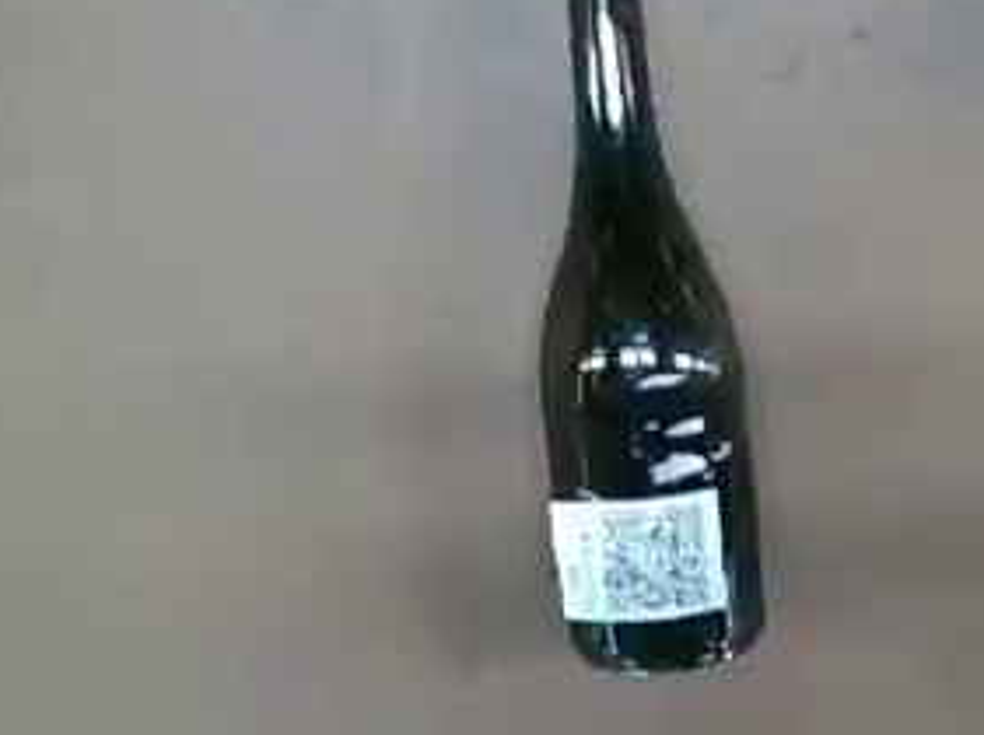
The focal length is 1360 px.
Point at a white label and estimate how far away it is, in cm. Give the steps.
Position in the image: (642, 561)
Opposite edges: (557, 565), (722, 553)
Apparent size = sqrt((722 - 557)**2 + (565 - 553)**2) = 165 px
Physical size ~ 6.6 cm
Depth = focal length * physical size / apparent size = 1360 * 6.6 / 165 = 54.4 cm
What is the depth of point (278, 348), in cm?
59.9
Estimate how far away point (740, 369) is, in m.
0.560
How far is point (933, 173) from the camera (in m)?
0.596
